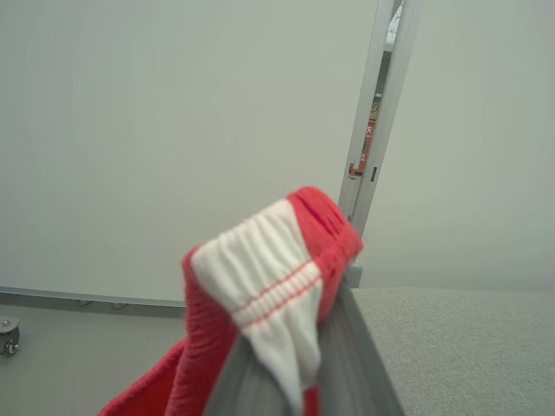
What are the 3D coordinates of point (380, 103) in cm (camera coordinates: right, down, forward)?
(23.0, -23.3, 62.8)

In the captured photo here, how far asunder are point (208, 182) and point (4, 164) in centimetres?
45.4

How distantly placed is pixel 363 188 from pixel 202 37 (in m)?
0.468

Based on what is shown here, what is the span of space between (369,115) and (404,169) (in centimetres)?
15.6

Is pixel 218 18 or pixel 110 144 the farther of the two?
pixel 110 144

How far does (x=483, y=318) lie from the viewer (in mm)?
381

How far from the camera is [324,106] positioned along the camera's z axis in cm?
62.2

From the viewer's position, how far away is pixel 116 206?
68.2 centimetres

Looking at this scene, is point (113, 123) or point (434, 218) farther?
point (434, 218)

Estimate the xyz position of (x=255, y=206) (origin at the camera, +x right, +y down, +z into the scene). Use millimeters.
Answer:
(-52, -4, 687)

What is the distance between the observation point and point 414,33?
22.19 inches

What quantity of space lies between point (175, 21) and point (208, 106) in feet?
0.515

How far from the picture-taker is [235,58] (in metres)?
0.582

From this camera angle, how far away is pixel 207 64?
0.586 m

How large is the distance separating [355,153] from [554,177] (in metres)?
0.537

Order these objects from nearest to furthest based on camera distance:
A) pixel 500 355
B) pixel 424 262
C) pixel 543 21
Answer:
pixel 500 355 < pixel 543 21 < pixel 424 262

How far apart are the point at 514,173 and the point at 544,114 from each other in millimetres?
145

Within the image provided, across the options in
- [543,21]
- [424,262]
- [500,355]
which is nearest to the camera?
[500,355]

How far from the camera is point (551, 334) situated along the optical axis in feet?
1.173

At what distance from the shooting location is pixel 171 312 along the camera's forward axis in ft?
2.745

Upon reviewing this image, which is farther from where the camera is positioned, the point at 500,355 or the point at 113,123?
the point at 113,123

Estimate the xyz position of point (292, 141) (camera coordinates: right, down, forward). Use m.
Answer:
(0.035, -0.150, 0.646)

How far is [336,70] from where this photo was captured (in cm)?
59.6
